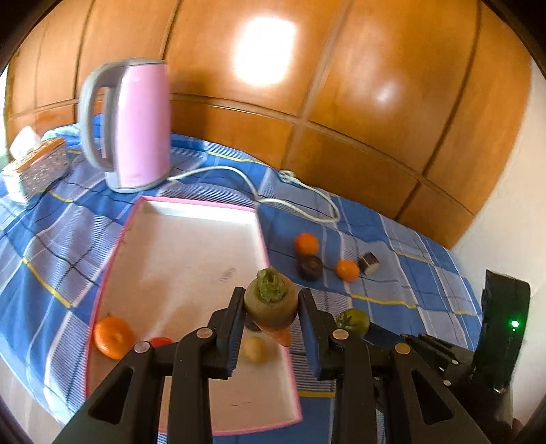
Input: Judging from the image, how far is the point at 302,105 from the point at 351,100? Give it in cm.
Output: 11.6
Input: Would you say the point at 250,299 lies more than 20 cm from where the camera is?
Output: Nope
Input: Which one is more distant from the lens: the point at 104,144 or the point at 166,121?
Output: point at 166,121
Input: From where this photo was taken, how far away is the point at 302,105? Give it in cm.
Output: 40.9
